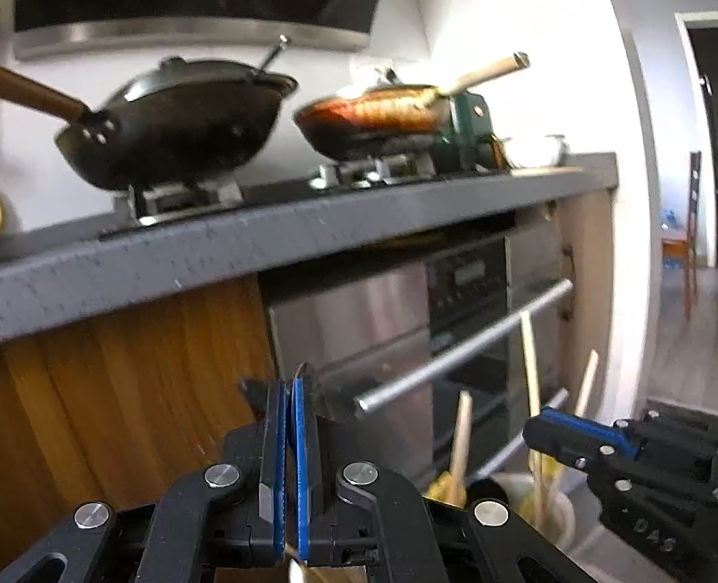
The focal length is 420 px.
Query: How far back from the lens is the black wok at (168, 132) (centimeters)?
Result: 43.4cm.
Query: the depth at the frying pan at (373, 118) (centimeters)?
Result: 67.8cm.
Query: Which is closer: point (35, 294), point (209, 414)?
Result: Point (35, 294).
Query: which one is more distant point (7, 491) or point (106, 197)
Result: Point (106, 197).
